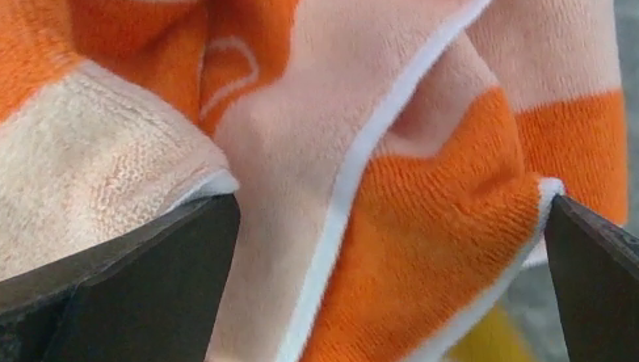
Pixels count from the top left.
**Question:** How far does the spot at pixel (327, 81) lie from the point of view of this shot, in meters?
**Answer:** The spot at pixel (327, 81) sits about 0.156 meters away.

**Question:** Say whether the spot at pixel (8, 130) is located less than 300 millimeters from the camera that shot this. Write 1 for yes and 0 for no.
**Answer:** 1

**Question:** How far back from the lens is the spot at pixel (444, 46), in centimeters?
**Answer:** It's 14.7 centimeters away.

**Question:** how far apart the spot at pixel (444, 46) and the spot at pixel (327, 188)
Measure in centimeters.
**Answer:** Around 4.9 centimeters.

